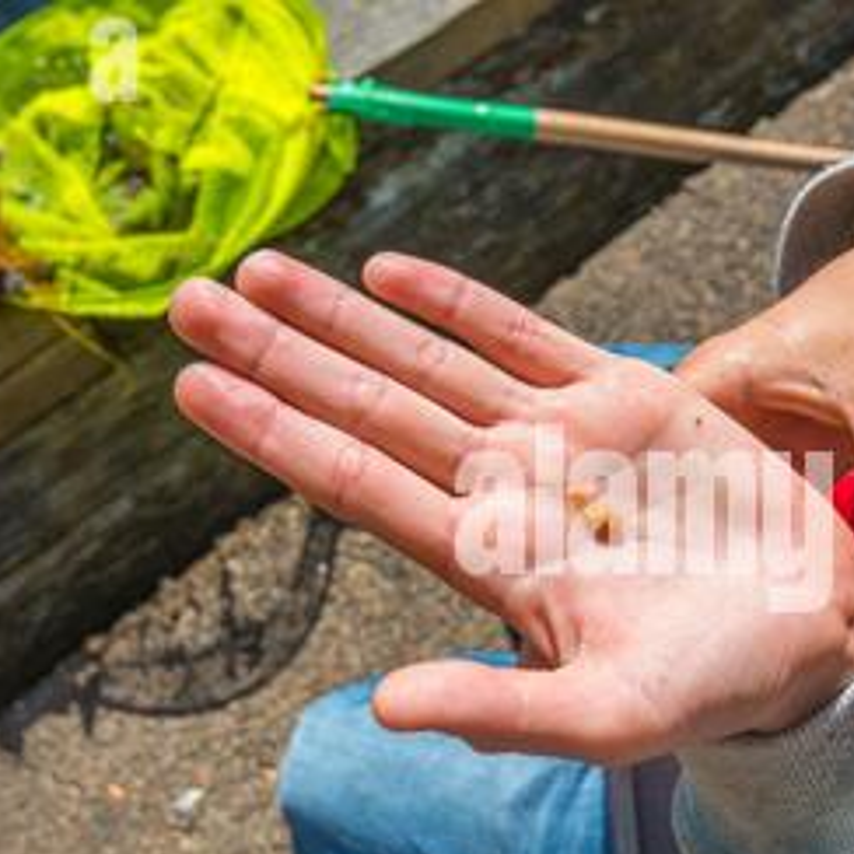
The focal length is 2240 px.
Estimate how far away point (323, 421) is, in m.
0.488
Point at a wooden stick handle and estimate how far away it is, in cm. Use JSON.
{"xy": [677, 141], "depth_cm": 75.5}
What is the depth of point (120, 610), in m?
0.795
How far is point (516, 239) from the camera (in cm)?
83.4
